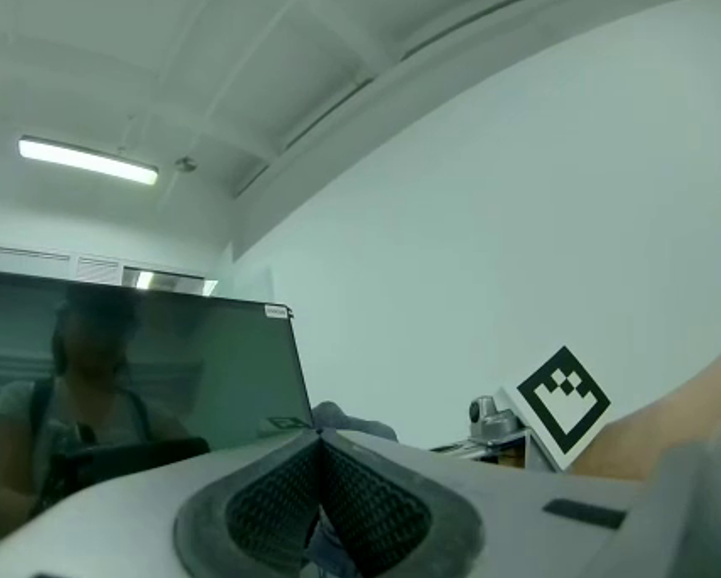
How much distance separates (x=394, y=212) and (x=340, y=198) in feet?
1.625

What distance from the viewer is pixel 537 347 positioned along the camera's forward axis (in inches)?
40.99

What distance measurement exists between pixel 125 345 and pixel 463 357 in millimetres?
1330

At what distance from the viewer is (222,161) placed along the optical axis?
2.690 meters

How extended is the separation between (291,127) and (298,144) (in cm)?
28.6

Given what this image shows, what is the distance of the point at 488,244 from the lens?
1.228m

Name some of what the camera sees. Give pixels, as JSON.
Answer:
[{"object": "monitor", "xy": [22, 370]}]

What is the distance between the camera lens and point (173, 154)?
89.59 inches

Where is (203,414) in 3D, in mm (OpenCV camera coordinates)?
(-83, 69, 111)

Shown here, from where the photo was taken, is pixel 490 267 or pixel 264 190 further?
pixel 264 190

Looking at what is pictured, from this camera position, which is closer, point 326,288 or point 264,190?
point 326,288

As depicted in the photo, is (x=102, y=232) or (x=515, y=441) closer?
(x=515, y=441)

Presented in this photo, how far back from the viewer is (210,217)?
9.184 feet

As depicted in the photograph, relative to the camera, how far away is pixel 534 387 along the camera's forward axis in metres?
0.142

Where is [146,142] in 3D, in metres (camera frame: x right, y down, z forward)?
(-2.237, -1.662, 1.972)

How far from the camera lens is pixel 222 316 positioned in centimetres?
14.8

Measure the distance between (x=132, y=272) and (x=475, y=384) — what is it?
2.982m

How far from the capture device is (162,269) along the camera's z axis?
7.081ft
